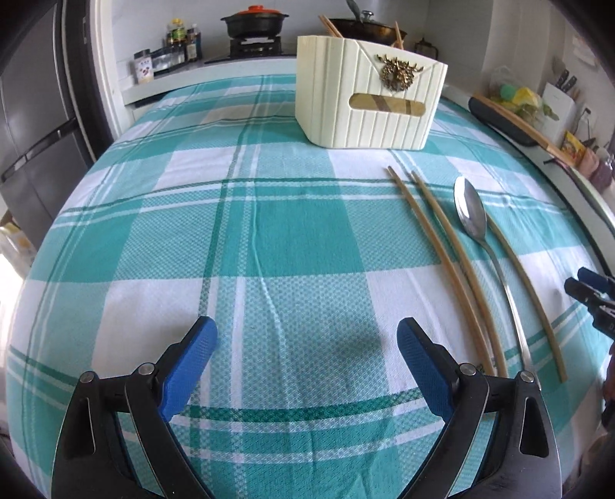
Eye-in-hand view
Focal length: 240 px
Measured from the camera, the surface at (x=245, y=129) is 27 cm away.
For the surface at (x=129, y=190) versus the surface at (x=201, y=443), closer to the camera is the surface at (x=201, y=443).
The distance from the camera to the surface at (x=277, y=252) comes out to 15 cm.
